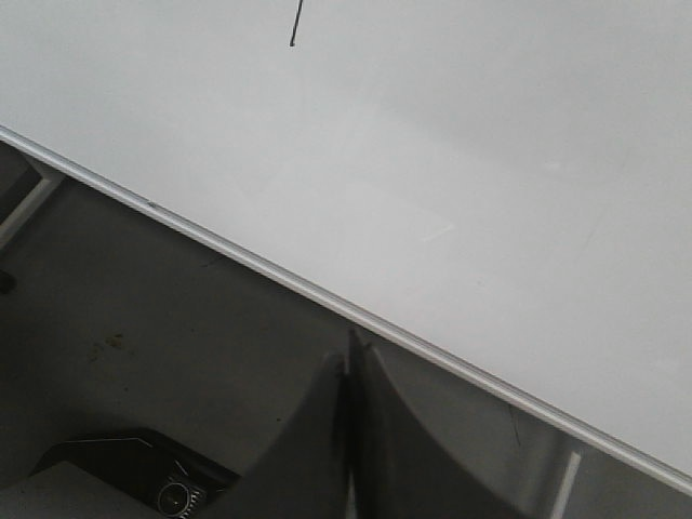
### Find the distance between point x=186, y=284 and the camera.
Roughly 122.2 cm.

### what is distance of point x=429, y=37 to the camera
Roughly 33.9 cm.

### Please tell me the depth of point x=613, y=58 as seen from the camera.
Roughly 30.4 cm.

